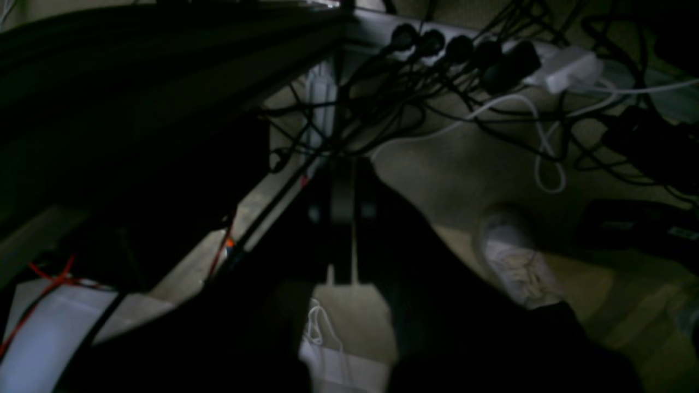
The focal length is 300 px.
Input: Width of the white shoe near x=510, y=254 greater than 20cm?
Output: Nope.
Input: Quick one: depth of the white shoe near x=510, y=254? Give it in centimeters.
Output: 64.1cm.
